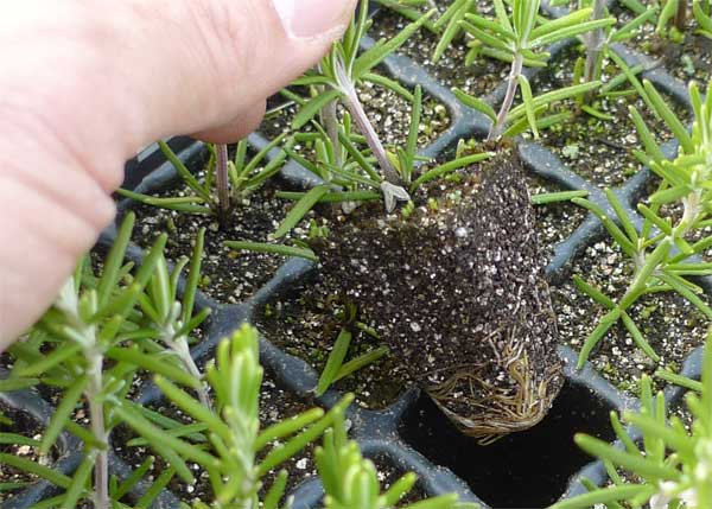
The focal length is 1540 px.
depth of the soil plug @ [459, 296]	288 millimeters
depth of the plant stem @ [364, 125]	289 millimeters
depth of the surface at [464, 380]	302 millimeters
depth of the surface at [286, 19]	274 millimeters
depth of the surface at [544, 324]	302 millimeters
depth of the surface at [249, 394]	232 millimeters
